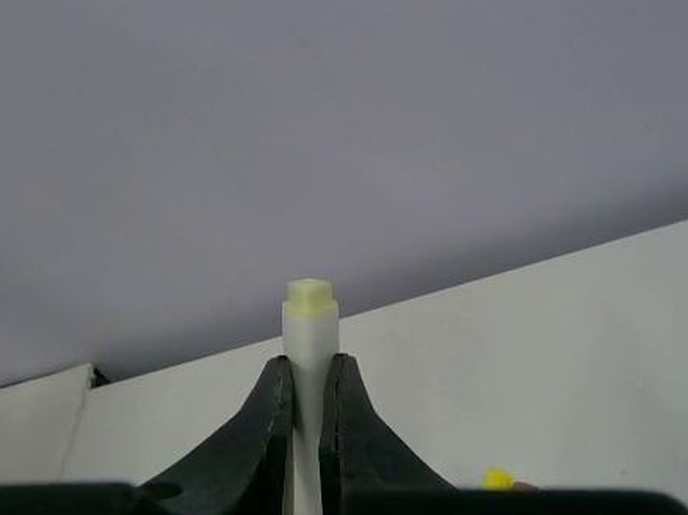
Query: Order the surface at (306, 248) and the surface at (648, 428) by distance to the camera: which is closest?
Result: the surface at (648, 428)
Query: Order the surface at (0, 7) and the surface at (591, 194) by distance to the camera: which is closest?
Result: the surface at (0, 7)
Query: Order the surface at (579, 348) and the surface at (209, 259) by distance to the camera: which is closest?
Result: the surface at (579, 348)
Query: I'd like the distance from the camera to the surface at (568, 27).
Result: roughly 326 mm
